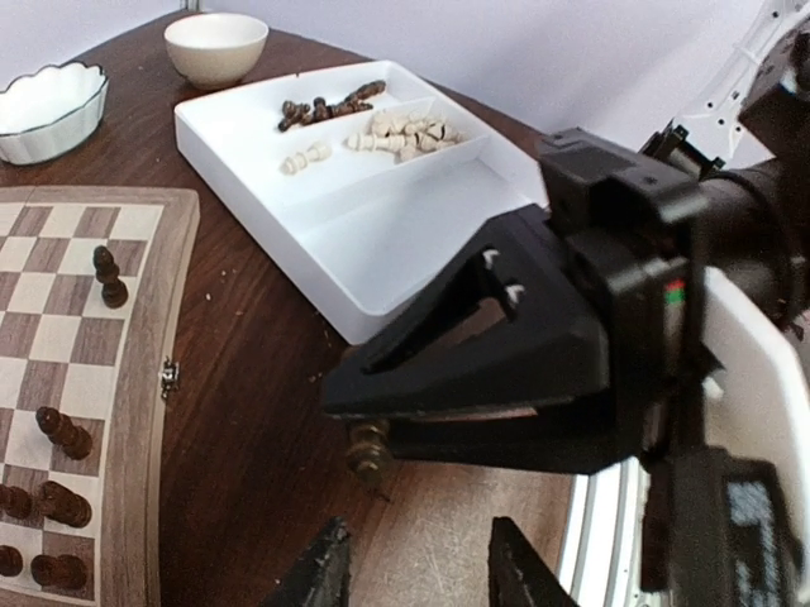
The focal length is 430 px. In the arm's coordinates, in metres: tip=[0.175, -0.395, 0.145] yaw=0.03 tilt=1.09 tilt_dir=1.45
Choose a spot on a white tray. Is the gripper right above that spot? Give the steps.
White tray: at (363, 226)
Going straight down, the gripper lands at: (349, 564)
Gap right in the image ≈ -0.012 m (as if seen from straight overhead; perspective puts the point's pixel right of the landing spot)
Gap up in the image ≈ 0.242 m
Image right, in the arm's axes = (cos(yaw), sin(yaw)) = (cos(0.03), sin(0.03)) = (1.000, 0.030)
Image up, in the arm's axes = (-sin(yaw), cos(yaw)) = (-0.030, 1.000)
Move = gap right × image right + gap up × image up = -0.012 × (1.000, 0.030) + 0.242 × (-0.030, 1.000) = (-0.019, 0.242) m
Target = tip + move = (0.175, -0.395) + (-0.019, 0.242) = (0.156, -0.153) m
Length of the move = √((-0.019)² + 0.242²) = 0.243 m
Lined up (within 0.02 m)? 0.243 ≥ 0.02, so no
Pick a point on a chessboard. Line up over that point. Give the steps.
Chessboard: at (85, 354)
Going straight down, the gripper lands at: (349, 564)
Gap right in the image ≈ -0.164 m
Gap up in the image ≈ 0.081 m
Image right, in the arm's axes = (cos(yaw), sin(yaw)) = (cos(0.03), sin(0.03)) = (1.000, 0.030)
Image up, in the arm's axes = (-sin(yaw), cos(yaw)) = (-0.030, 1.000)
Move = gap right × image right + gap up × image up = -0.164 × (1.000, 0.030) + 0.081 × (-0.030, 1.000) = (-0.166, 0.076) m
Target = tip + move = (0.175, -0.395) + (-0.166, 0.076) = (0.009, -0.319) m
Length of the move = √((-0.166)² + 0.076²) = 0.183 m
Lined up before moving (within 0.02 m)? 0.183 ≥ 0.02, so no
